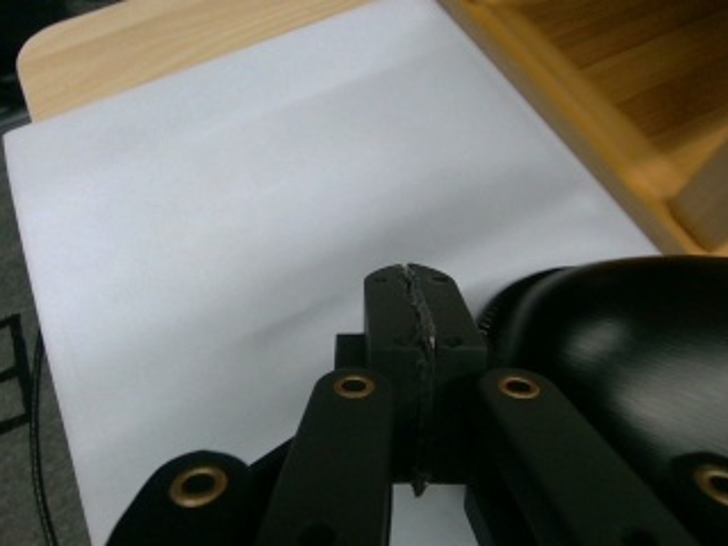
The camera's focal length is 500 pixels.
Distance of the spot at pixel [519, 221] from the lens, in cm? 17.8 cm
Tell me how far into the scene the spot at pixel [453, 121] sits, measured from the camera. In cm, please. 19.9 cm
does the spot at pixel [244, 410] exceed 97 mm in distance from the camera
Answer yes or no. Yes
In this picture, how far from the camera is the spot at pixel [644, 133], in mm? 189 mm
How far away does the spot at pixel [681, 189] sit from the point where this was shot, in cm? 15.8 cm
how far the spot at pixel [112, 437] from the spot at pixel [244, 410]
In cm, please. 4.2 cm
